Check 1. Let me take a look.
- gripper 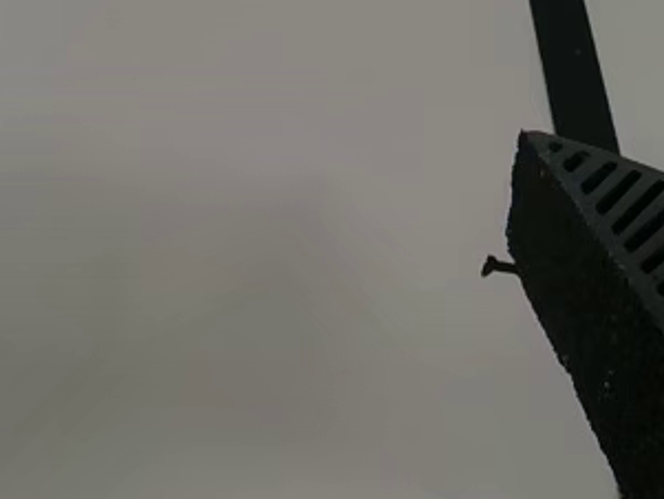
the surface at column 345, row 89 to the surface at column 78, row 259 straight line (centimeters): 12.8
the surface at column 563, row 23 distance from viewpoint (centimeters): 38.1
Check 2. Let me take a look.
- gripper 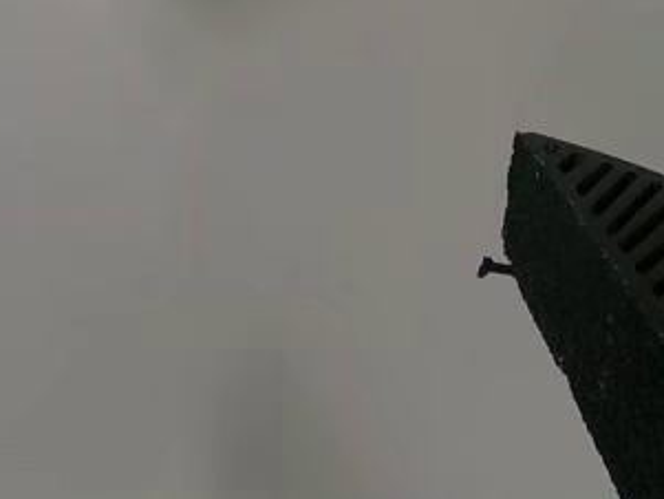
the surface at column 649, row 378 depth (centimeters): 8.6
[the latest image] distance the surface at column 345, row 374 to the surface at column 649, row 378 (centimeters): 12.5
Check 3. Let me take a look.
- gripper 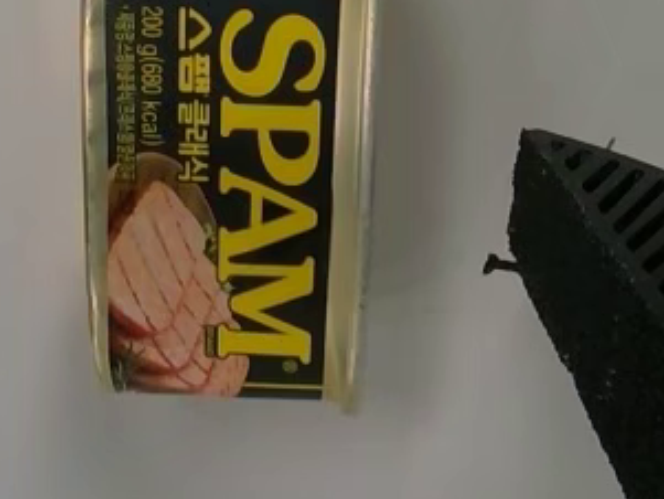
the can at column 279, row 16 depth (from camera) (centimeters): 14.4
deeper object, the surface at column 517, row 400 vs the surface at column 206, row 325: surface at column 517, row 400
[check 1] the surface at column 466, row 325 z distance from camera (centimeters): 30.2
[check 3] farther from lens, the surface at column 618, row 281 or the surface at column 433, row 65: surface at column 433, row 65
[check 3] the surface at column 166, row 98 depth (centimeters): 14.7
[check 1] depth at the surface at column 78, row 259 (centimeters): 30.8
